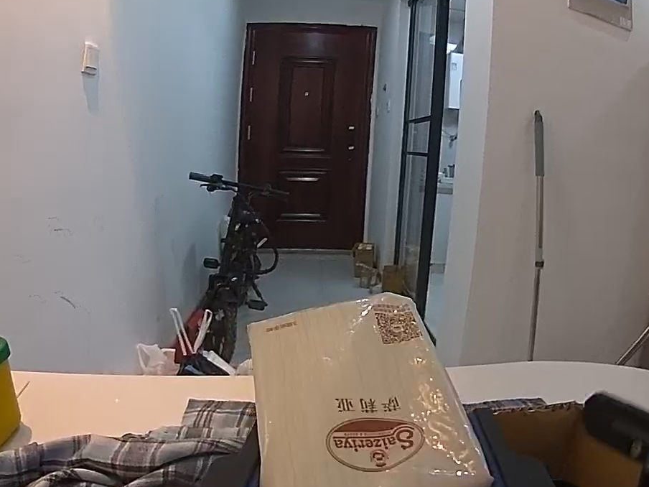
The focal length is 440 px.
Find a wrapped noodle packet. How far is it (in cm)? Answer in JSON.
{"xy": [368, 429], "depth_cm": 9.8}
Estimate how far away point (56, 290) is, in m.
0.907
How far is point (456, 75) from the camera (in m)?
2.181
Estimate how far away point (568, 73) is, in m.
1.356
